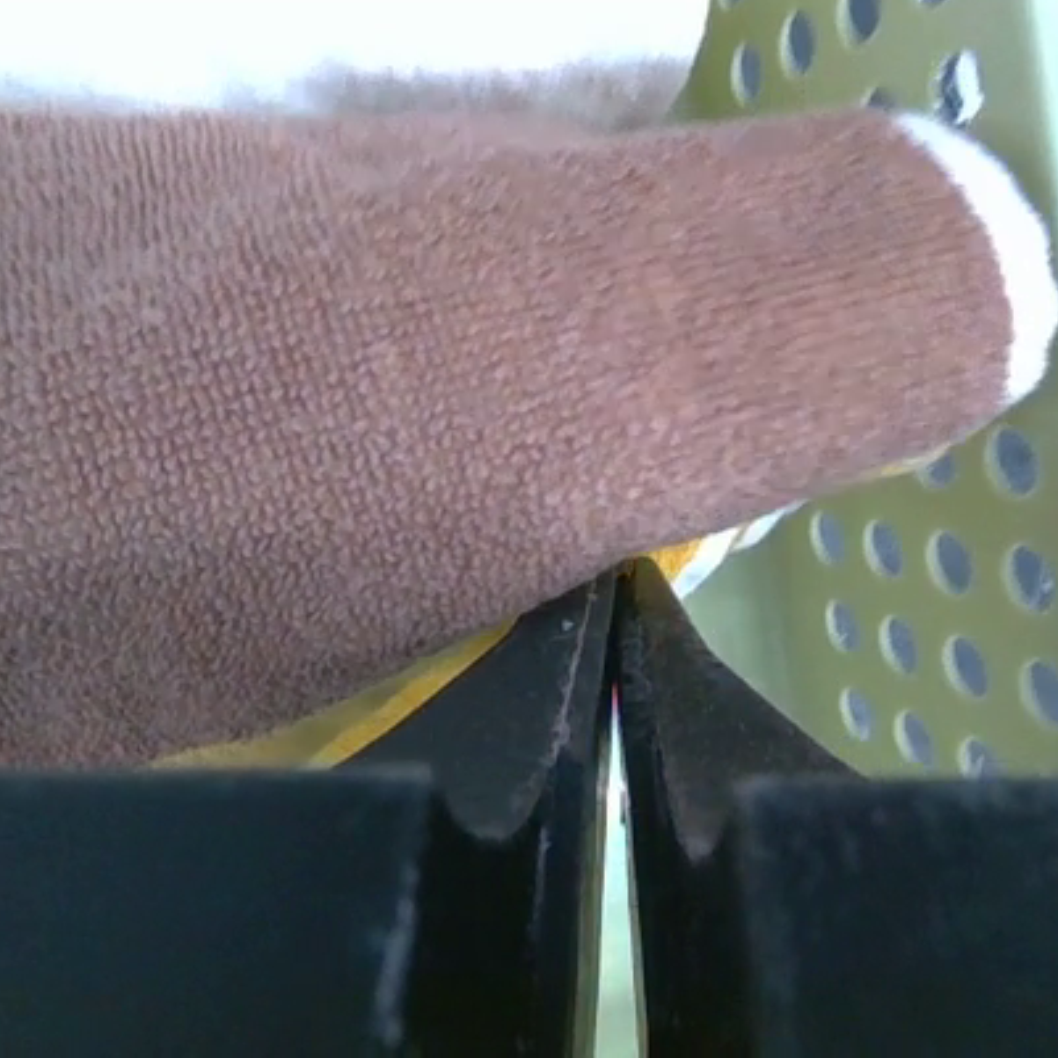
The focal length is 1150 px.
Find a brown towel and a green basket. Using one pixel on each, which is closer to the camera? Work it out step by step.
Brown towel: at (77, 418), depth ≈ 10.2 cm
Green basket: at (940, 610), depth ≈ 15.5 cm
Comparison: 10.2 < 15.5
Closer: brown towel
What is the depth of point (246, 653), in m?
0.108
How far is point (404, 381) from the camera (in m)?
0.108
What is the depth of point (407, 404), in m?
0.108
